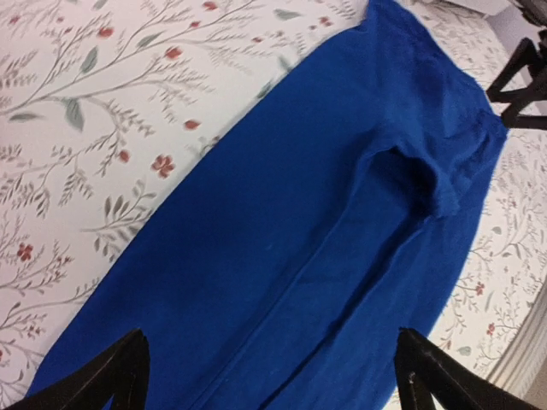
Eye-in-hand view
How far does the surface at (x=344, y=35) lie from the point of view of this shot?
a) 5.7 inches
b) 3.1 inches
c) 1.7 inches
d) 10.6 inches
d
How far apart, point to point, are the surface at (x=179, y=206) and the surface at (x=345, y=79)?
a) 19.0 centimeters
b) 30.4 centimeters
a
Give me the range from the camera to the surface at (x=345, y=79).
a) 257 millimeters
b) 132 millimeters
a
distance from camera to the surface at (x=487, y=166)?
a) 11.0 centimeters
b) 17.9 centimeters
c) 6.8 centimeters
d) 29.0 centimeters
d
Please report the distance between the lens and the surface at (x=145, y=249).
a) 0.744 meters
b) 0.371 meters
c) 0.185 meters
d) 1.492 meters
c
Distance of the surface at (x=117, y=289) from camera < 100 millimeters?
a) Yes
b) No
b
